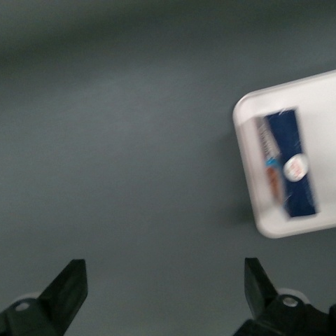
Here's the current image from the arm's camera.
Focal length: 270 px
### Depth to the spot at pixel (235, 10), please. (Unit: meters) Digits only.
0.40

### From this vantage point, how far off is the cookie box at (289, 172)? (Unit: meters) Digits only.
0.35

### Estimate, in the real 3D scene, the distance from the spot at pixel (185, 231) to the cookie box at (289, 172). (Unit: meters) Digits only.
0.21

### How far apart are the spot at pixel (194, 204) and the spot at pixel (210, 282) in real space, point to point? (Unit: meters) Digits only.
0.15

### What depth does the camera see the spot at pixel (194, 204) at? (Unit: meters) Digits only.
0.46

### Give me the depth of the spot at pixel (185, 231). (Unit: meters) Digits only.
0.47

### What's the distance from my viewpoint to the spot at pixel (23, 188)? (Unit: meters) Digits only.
0.48

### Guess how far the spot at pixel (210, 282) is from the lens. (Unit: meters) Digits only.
0.48

